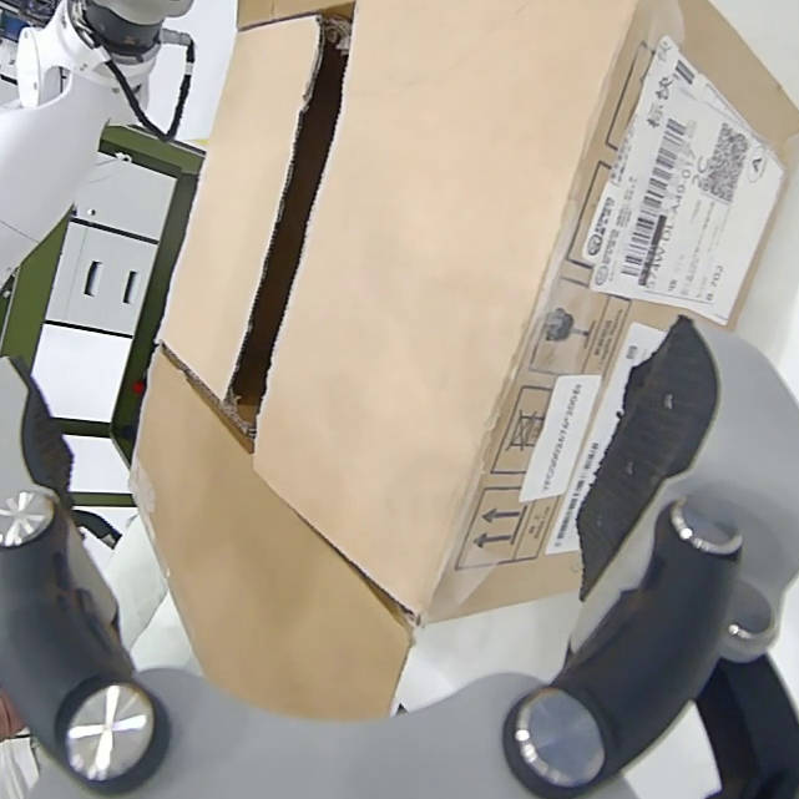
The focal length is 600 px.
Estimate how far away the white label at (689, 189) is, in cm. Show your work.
Actual size ≈ 8.0 cm
Edge pixels: (643, 299), (727, 101)
Apparent size = √((727 - 643)² + (299 - 101)²) = 215 px
Distance from the camera = focal length × actual size / apparent size = 600 × 8.0 / 215 = 22.3 cm
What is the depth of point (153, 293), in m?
1.34
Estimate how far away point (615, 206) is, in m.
0.19
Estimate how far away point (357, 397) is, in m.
0.24
